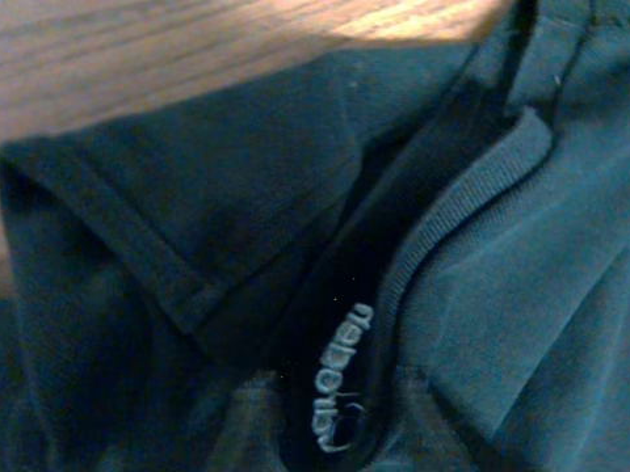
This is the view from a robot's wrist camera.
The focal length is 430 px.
**What depth would a depth sensor at the camera report for the point at column 160, row 22?**
4.6 inches

**What distance is the point at column 310, row 139 from the camera at?**
4.3 inches

**Need the farther of the point at column 544, row 234 and the point at column 92, row 207 from the camera.**
The point at column 544, row 234

**What is the distance between the camera and the point at column 187, row 252?**
3.8 inches

**what is distance of the point at column 369, row 178 to the camera**
4.5 inches

**Could you estimate how far the point at column 284, row 194 is from the camera?**
4.1 inches

